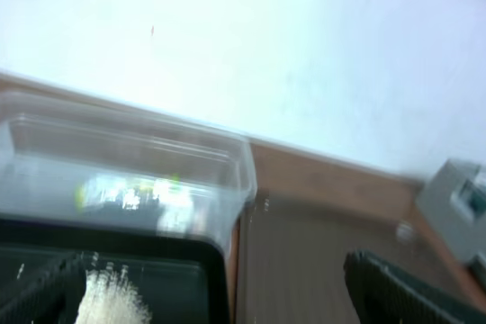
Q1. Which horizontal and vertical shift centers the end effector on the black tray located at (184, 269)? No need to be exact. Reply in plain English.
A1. Needs 1 inch left and 7 inches down to point at the black tray located at (184, 269).

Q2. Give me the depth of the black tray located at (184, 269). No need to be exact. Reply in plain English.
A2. Around 13 inches.

